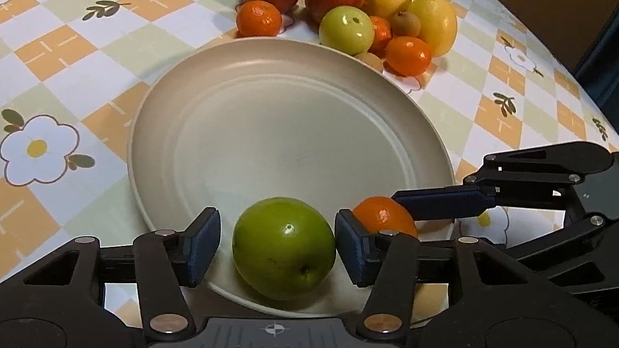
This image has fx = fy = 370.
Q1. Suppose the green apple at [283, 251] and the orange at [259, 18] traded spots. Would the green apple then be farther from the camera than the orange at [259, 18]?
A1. yes

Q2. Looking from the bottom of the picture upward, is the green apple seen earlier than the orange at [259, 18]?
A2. yes

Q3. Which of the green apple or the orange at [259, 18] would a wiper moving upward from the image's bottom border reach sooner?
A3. the green apple

